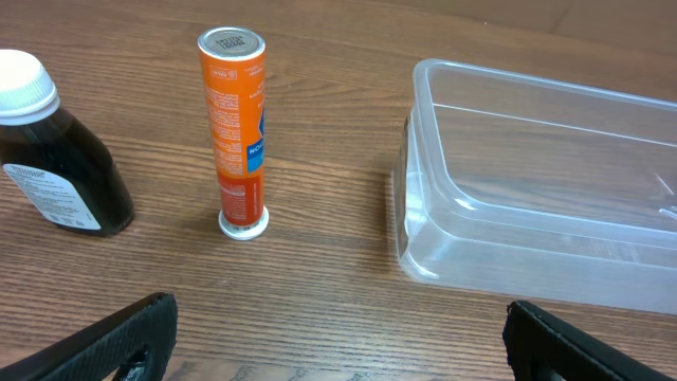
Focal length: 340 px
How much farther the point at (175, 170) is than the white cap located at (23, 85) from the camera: 0.12 m.
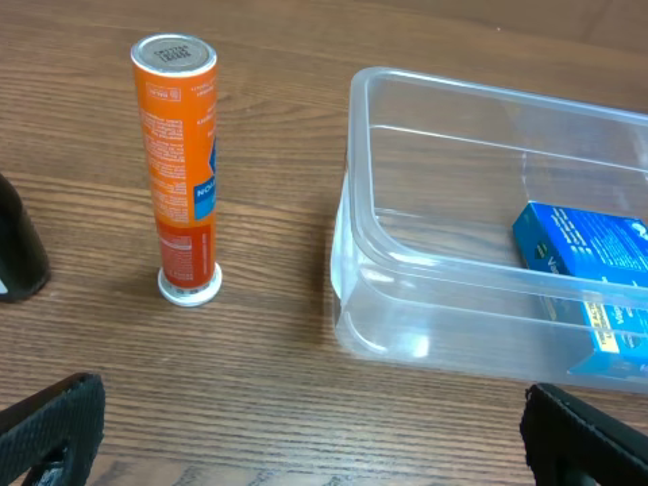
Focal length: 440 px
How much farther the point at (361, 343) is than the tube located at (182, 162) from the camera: 0.06 m.
